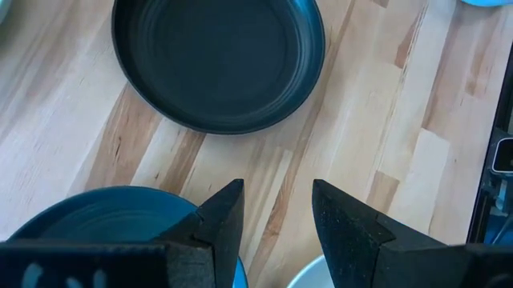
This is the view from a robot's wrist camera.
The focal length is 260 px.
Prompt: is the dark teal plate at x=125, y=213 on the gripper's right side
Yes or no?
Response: No.

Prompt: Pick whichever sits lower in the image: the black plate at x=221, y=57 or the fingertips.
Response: The fingertips.

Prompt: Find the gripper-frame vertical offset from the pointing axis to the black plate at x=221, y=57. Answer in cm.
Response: 5.1 up

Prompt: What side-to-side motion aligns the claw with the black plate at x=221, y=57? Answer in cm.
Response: 4.8 left

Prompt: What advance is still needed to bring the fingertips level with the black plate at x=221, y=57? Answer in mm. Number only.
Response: 178

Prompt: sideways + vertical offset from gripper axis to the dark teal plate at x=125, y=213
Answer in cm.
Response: 12.3 left / 7.2 down

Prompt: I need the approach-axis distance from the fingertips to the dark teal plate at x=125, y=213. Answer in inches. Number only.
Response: 3.5

